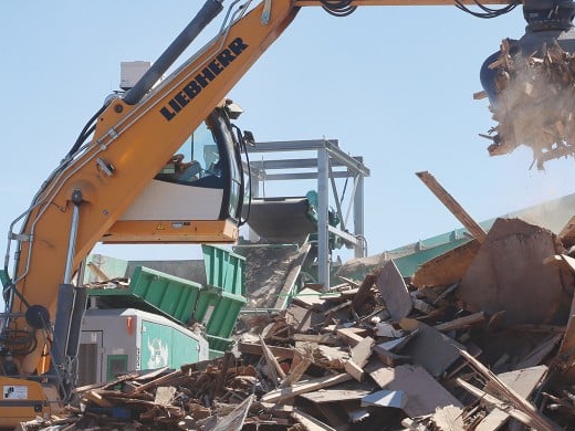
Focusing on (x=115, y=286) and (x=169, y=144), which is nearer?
(x=169, y=144)

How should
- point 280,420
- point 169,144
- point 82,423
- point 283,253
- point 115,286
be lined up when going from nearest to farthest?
point 280,420 < point 82,423 < point 169,144 < point 115,286 < point 283,253

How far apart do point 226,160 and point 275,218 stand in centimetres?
1295

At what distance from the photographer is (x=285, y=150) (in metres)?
26.4

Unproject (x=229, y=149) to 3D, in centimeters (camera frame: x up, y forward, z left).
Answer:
(62, 1122, 55)

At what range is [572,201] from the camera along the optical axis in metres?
18.8

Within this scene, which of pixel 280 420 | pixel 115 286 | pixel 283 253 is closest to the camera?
pixel 280 420

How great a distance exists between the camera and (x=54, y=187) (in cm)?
1114

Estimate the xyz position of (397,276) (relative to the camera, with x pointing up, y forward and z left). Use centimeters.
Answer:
(-46, 893, -82)

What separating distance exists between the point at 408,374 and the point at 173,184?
4.27 metres

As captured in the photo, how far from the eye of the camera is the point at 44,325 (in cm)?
1095

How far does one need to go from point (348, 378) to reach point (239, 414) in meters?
0.76

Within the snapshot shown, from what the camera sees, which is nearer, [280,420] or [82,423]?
[280,420]

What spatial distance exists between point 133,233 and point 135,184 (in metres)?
0.52

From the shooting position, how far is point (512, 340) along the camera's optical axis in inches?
321

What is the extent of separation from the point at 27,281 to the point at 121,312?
280 centimetres

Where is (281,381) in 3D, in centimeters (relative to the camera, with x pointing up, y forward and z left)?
(-117, 841, 4)

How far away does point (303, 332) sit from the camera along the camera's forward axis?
936cm

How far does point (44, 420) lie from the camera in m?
9.70

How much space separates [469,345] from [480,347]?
10cm

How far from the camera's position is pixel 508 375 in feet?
24.0

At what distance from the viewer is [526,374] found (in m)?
7.23

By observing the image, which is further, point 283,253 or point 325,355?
point 283,253
